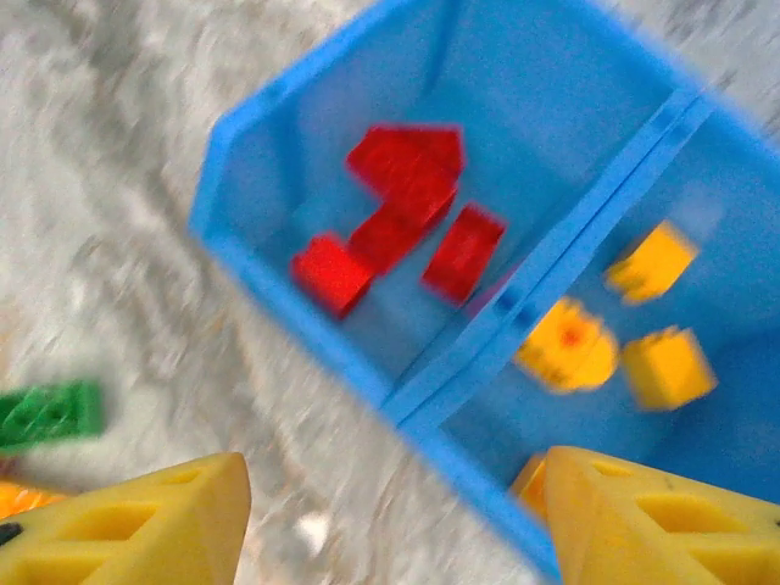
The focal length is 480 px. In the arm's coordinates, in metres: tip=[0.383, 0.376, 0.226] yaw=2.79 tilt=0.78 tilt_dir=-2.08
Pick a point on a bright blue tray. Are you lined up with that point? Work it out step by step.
Bright blue tray: pixel (536, 134)
Spot straight below the gripper: (346, 460)
Offset right in the image ≈ 0.132 m
Offset up in the image ≈ 0.218 m
Image right, in the arm's axes = (cos(yaw), sin(yaw)) = (cos(2.79), sin(2.79)) = (-0.939, 0.344)
Image up, in the arm's axes = (-sin(yaw), cos(yaw)) = (-0.344, -0.939)
Move = offset right · image right + offset up · image up = 0.132 · (-0.939, 0.344) + 0.218 · (-0.344, -0.939) = (-0.199, -0.159) m
Goal = tip + move = (0.383, 0.376) + (-0.199, -0.159) = (0.184, 0.217) m
Distance to move = √((-0.199)² + (-0.159)²) = 0.255 m
Lined up (within 0.02 m)? 0.255 ≥ 0.02, so no
